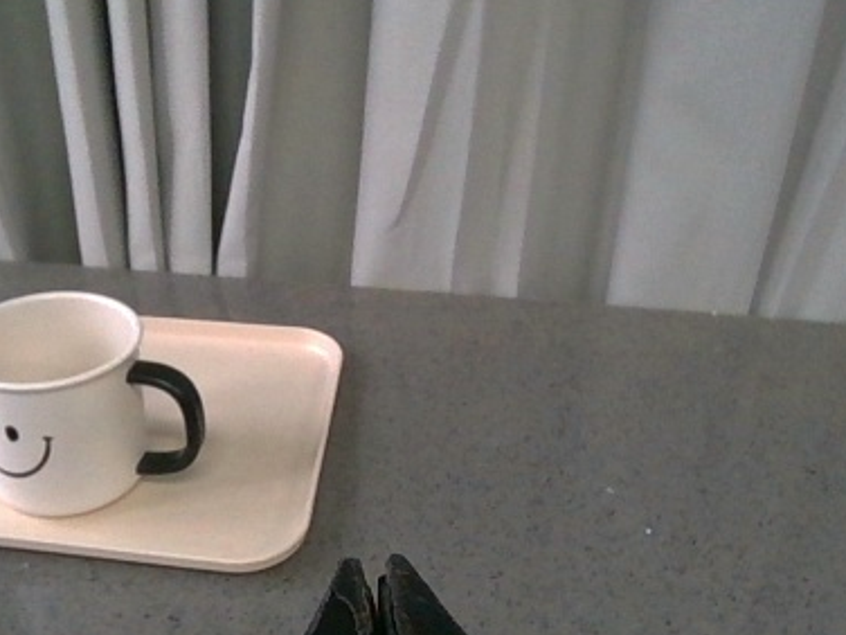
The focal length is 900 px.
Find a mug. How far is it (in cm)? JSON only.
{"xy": [73, 437], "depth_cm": 43.3}
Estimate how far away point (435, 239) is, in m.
0.65
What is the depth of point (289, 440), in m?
0.52
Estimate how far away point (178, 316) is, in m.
0.66
